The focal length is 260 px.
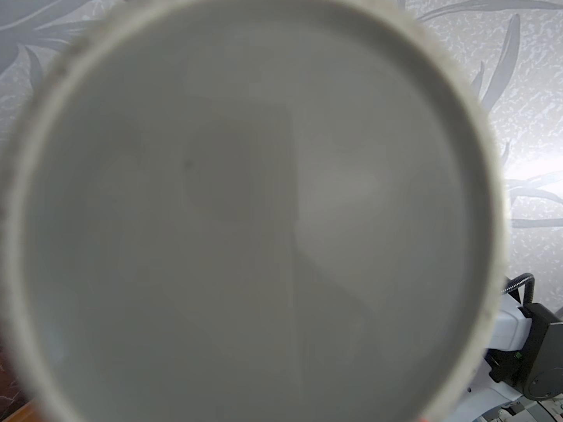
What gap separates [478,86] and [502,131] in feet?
0.375

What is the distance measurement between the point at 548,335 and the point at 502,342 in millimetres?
44

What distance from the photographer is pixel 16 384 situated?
29.5cm

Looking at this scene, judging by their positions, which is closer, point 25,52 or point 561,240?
point 25,52

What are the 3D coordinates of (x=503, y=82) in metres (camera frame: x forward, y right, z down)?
(0.588, 0.514, -0.279)

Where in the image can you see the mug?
(248, 213)

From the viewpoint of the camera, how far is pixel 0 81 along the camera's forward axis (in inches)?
14.75

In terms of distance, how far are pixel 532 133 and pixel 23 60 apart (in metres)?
0.981

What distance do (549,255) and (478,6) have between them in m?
0.573

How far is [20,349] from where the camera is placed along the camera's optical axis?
0.063 m

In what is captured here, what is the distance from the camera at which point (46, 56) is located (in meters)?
0.397

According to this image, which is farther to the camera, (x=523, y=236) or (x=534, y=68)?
(x=523, y=236)

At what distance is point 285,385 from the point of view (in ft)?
0.235

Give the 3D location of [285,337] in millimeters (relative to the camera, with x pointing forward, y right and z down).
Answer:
(67, 1, 30)

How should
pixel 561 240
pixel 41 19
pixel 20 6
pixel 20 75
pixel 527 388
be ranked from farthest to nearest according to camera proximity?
1. pixel 561 240
2. pixel 20 75
3. pixel 41 19
4. pixel 20 6
5. pixel 527 388

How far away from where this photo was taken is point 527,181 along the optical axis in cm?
60.9

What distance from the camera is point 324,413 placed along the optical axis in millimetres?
66

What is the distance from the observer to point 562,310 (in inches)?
25.11
